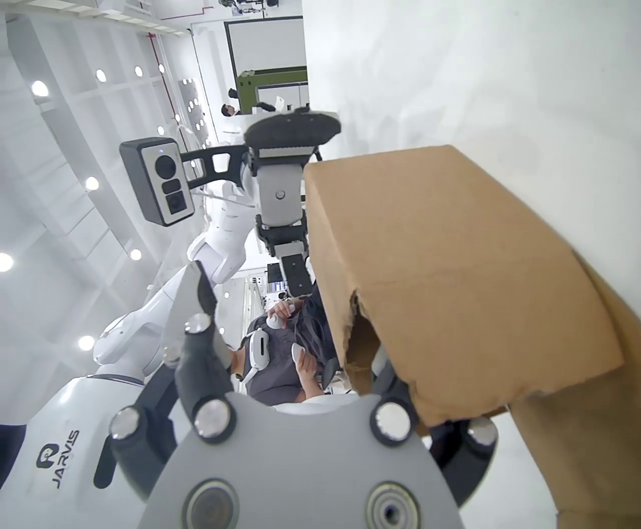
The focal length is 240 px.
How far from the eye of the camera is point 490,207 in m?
0.085

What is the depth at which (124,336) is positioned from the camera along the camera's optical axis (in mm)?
479

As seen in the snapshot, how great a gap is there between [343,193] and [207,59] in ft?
25.846

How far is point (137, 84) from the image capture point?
17.588 feet

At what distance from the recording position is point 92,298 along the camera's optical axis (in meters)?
3.933

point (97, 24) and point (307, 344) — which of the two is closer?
point (307, 344)

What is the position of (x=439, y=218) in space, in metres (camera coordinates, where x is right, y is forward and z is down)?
(0.045, 0.083, -0.012)

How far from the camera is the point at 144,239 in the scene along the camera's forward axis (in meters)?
5.221

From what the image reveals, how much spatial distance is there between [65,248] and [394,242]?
5.473 meters

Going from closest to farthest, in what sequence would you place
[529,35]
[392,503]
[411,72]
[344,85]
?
[392,503] → [529,35] → [411,72] → [344,85]

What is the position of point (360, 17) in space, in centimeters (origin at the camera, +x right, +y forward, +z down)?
(4.2, 18.9, -19.9)

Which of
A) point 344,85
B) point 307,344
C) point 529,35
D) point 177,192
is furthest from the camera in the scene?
point 307,344

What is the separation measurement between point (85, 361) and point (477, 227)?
5540 millimetres

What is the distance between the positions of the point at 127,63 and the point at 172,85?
3.922ft

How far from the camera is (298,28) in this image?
3.964 feet

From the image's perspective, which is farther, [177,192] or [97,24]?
[97,24]

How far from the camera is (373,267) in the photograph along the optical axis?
0.229 feet

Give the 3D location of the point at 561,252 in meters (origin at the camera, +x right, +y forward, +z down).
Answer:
(0.080, 0.069, 0.000)

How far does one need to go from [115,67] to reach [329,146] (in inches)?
286.81

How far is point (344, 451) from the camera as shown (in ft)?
0.174

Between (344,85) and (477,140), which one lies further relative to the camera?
(344,85)

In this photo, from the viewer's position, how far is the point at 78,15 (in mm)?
3856

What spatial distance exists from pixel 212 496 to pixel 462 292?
0.075m
